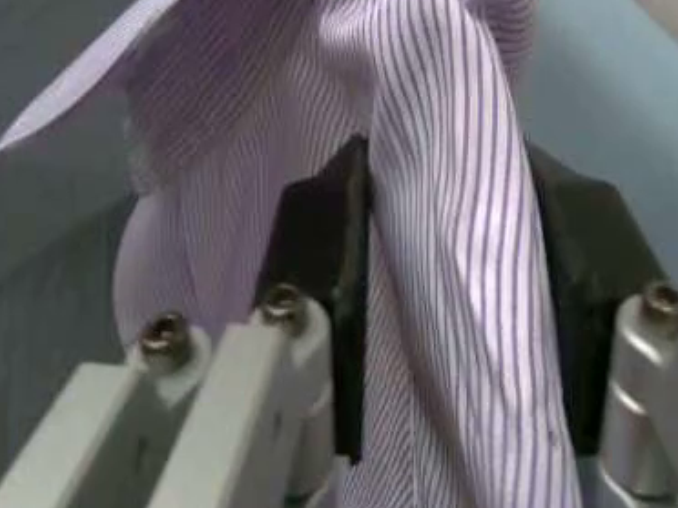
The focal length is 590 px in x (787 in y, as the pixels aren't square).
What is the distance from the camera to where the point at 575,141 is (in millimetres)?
678

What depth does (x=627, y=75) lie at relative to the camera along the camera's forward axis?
2.098 feet

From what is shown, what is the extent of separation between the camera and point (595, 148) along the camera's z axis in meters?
0.667

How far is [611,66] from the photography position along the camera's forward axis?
25.52 inches

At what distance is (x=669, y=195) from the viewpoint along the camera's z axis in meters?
0.620
